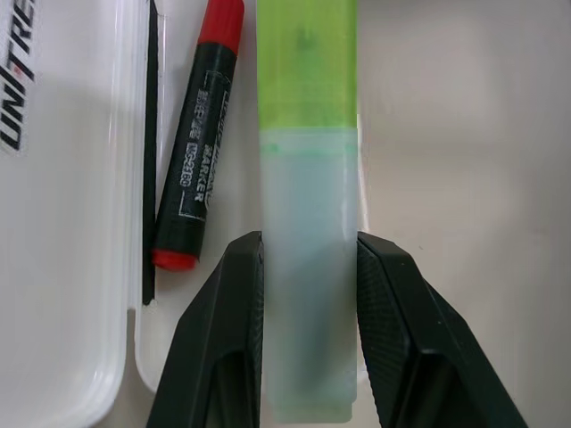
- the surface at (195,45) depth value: 0.151 metres
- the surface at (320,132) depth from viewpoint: 0.086 metres
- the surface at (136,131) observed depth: 0.122 metres
